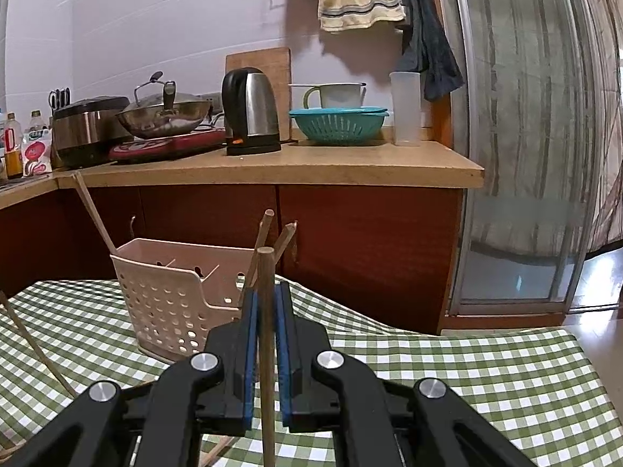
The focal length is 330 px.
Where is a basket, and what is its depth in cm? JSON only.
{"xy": [326, 125], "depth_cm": 87.7}
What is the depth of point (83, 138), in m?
0.977
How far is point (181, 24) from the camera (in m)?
1.198
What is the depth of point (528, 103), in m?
1.035
